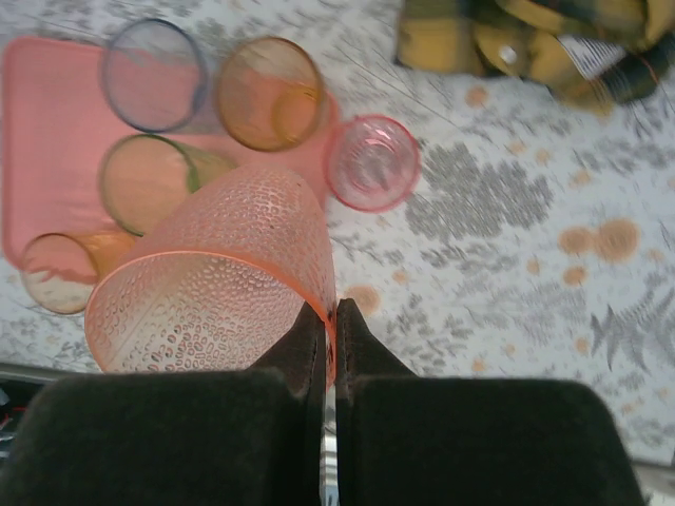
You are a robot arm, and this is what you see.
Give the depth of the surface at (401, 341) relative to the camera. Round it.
The estimated depth of the surface at (401, 341) from the camera is 48 centimeters.
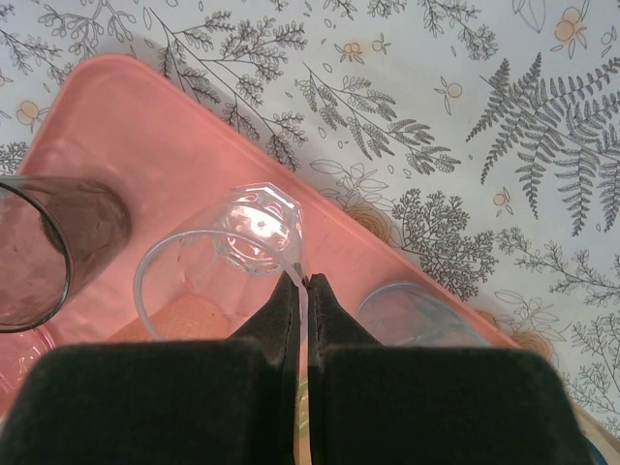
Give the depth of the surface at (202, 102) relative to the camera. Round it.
The estimated depth of the surface at (202, 102) from the camera is 23 centimeters.
